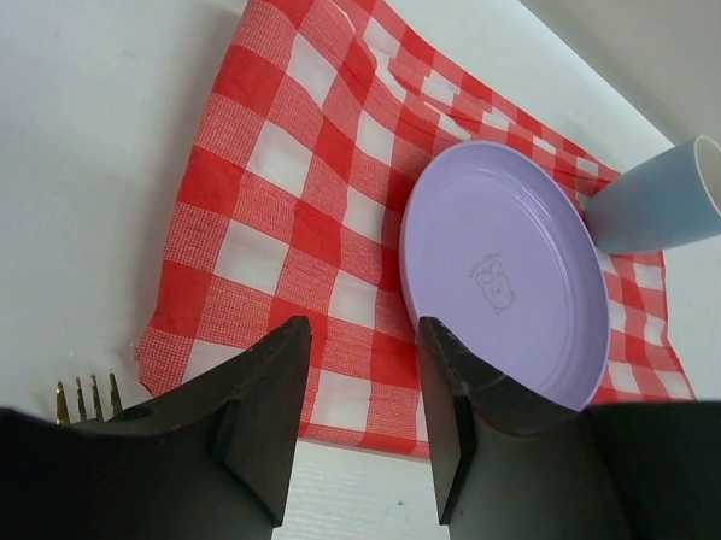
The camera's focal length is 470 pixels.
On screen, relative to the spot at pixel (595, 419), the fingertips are higher.
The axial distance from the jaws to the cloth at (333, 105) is 6.4 inches.
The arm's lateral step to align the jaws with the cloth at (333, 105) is 1.0 inches left.
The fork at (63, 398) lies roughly 5.2 inches from the fingertips.
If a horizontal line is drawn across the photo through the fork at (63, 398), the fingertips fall above it.
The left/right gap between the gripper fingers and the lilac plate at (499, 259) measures 3.4 inches right.
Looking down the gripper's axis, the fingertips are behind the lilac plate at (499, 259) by 5.6 inches.
